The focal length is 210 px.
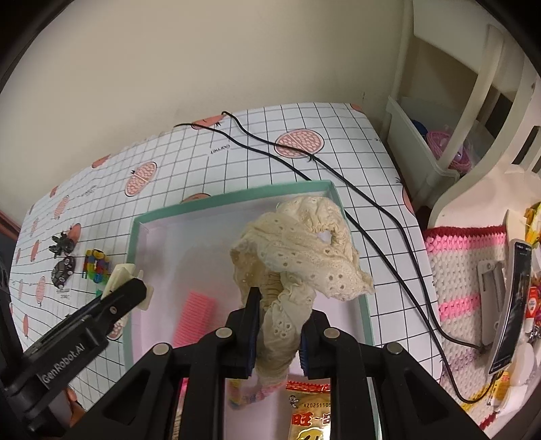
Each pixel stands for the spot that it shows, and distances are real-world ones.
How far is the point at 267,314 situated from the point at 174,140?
13.95 inches

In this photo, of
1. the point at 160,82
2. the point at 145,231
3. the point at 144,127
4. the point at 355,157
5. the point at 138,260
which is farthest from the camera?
the point at 144,127

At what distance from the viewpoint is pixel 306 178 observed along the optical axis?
0.239 meters

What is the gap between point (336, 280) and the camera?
0.089 m

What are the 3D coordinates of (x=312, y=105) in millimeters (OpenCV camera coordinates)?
(69, -235, 309)

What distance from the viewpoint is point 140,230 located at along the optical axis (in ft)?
0.718

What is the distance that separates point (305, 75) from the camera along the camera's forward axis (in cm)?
29.6

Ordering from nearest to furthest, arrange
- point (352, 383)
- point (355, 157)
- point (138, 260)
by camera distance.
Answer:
1. point (352, 383)
2. point (138, 260)
3. point (355, 157)

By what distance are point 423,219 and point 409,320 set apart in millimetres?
193

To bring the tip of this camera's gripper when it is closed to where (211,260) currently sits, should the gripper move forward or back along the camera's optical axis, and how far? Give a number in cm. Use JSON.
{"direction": "forward", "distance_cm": 8.0}

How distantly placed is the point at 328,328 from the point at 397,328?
5.29 inches

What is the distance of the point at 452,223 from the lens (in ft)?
0.596

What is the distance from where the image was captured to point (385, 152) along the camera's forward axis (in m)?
0.251

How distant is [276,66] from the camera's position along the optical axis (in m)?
0.279

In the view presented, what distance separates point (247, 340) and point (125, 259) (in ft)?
0.794

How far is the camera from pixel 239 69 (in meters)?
0.279

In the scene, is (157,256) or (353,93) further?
(353,93)

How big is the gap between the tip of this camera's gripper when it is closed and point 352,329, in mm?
91

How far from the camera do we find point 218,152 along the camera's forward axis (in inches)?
11.07

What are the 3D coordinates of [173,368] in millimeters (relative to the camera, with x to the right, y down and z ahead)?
(-38, 49, 61)

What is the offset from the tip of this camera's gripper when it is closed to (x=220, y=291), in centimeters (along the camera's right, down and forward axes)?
(-5.3, 1.6, 6.5)

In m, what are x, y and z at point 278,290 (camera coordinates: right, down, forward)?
(0.002, 0.028, 0.109)

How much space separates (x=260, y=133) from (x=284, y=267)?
0.857 feet

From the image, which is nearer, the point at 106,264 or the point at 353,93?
the point at 106,264

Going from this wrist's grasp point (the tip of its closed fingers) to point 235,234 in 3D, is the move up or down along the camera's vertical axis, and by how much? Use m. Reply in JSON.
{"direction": "up", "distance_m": 0.040}

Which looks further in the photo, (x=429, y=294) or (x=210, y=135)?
(x=210, y=135)

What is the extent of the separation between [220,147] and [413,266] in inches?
11.83
